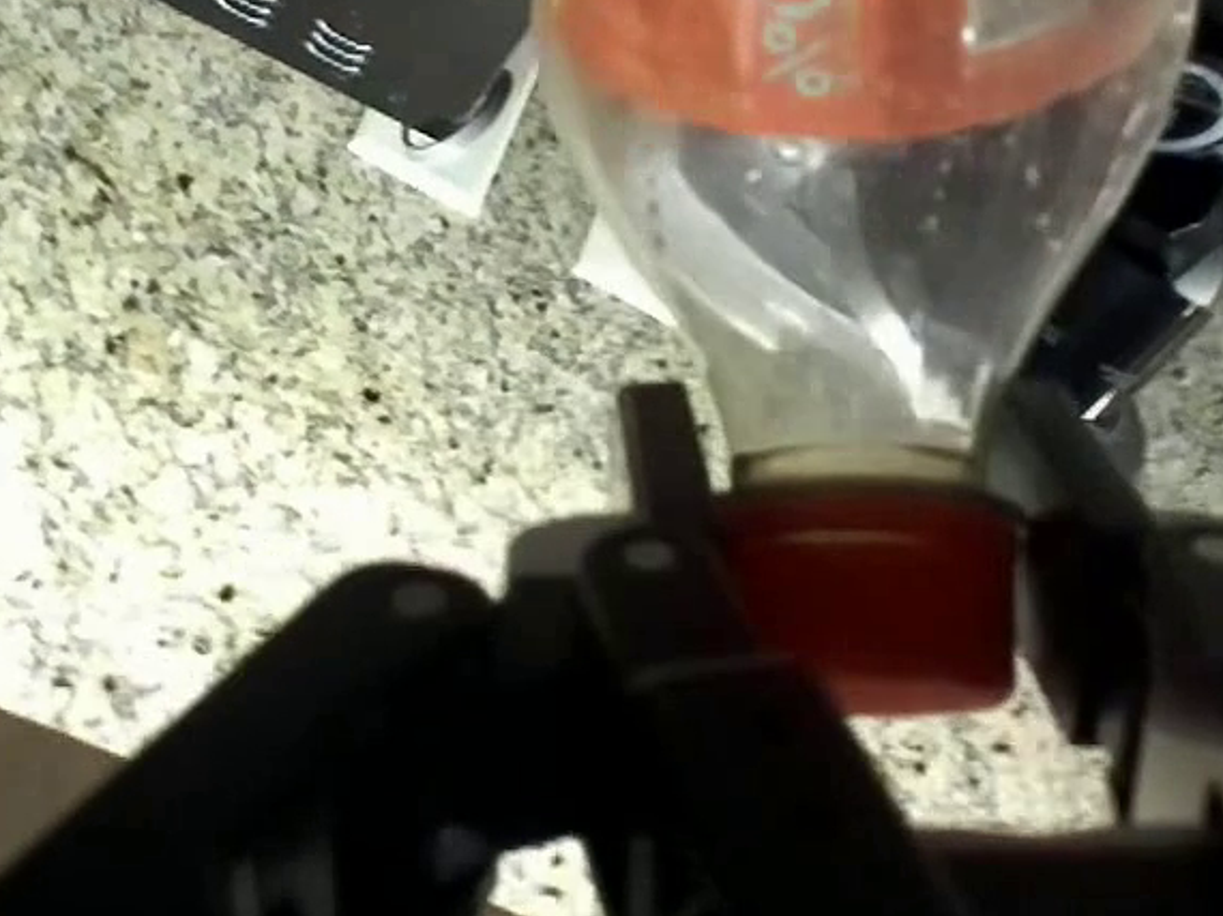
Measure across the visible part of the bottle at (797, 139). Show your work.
True span ≈ 6.0 cm
Edges: (565, 139), (1157, 139)
Span in the image = 1157 - 565 = 592 px
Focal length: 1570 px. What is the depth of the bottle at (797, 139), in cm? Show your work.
Distance = focal length · true span / span in the image = 1570 · 6.0 / 592 = 15.9 cm
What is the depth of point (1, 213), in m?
0.68
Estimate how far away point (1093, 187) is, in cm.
15.7
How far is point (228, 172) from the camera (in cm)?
72.4
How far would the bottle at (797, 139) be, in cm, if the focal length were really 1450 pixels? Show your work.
Distance = focal length · true span / span in the image = 1450 · 6.0 / 592 = 14.7 cm
